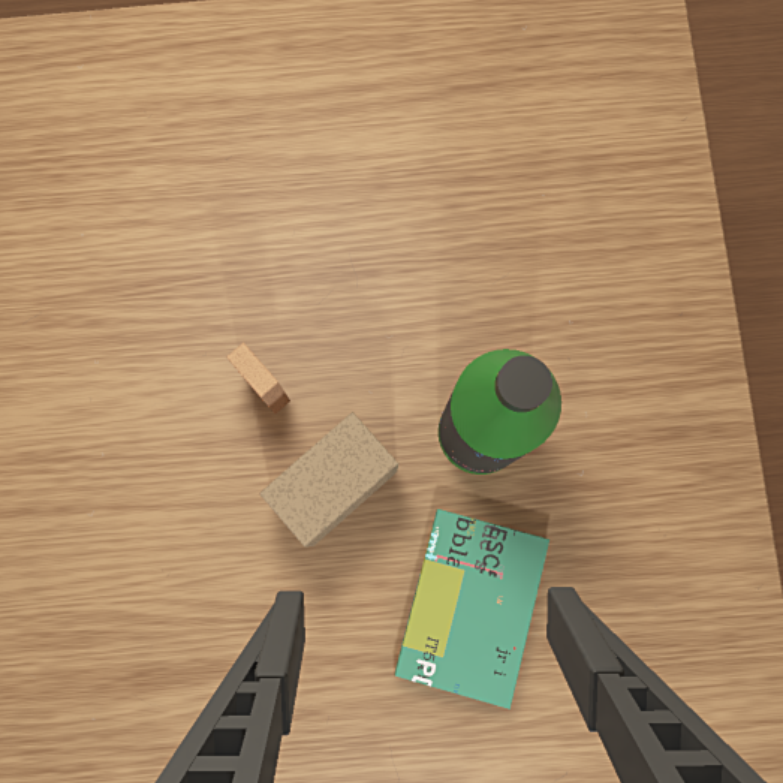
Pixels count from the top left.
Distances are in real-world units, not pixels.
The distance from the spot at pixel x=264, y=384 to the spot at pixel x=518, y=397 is 21 cm.
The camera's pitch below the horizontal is 79°.
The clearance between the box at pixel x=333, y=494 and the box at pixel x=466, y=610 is 4 cm.
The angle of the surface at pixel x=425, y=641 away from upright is 90°.
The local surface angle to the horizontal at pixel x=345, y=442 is 0°.
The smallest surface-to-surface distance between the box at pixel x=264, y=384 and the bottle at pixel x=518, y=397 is 12 cm.
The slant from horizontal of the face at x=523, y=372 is 0°.
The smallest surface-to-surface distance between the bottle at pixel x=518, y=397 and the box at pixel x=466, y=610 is 3 cm.
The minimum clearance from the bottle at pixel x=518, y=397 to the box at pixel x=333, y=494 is 4 cm.
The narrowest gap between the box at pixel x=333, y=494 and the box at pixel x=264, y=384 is 5 cm.
